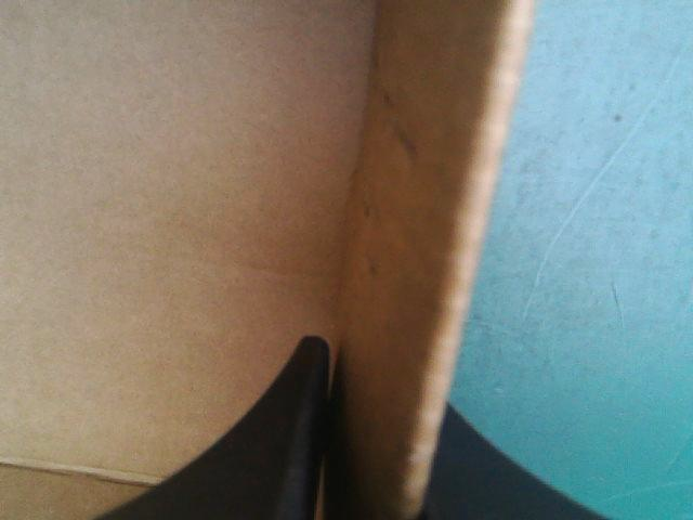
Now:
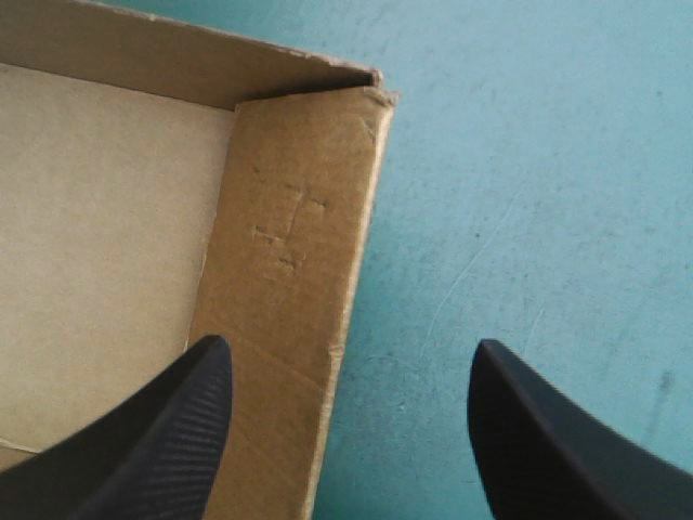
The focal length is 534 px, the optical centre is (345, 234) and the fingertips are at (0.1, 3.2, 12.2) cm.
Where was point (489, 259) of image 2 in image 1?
[638, 156]
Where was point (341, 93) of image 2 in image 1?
out of view
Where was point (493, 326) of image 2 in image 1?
[641, 263]
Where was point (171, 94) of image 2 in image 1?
out of view
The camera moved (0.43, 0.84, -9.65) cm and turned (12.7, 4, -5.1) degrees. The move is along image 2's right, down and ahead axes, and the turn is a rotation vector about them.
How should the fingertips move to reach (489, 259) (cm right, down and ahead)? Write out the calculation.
In image 1: (638, 156)
Lens distortion: small
Without the rotation = (638, 156) rotated by (-12.7, -4, 5.1) degrees = (591, 299)
Parallax in x = 591 - 489 = 102 px
Pixels from centre = 591 - 345 = 246 px
Depth = (focal length * move right - pixels from centre * move ahead) / parallax = (534 * 0.43 - 246 * (-9.65)) / 102 = (229.62 - (-2373.9)) / 102 = 2603.52 / 102 = 25.5 cm
Right of the camera = (x - centre x) * depth / focal length = (489 - 345) * 25.5 / 534 = 6.9 cm
Down from the camera = (y - centre y) * depth / focal length = (259 - 234) * 25.5 / 534 = 1.2 cm
From the fingertips = (right, down, depth) - fingertips = (6.9, 1.2, 25.5) - (0.1, 3.2, 12.2) = (6.8, -2.0, 13.3) cm
If I closed now, would that point be between the fingertips? no
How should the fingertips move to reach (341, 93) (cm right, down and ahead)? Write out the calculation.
In image 1: out of view, so can't triangulate
Estimated depth: about 16.9 cm
Right of the camera = (x - centre x) * depth / focal length = (341 - 345) * 16.9 / 534 = -0.1 cm
Down from the camera = (y - centre y) * depth / focal length = (93 - 234) * 16.9 / 534 = -4.5 cm
From the fingertips = (right, down, depth) - fingertips = (-0.1, -4.5, 16.9) - (0.1, 3.2, 12.2) = (-0.2, -7.7, 4.7) cm
If I closed now, would that point be between the fingertips? no
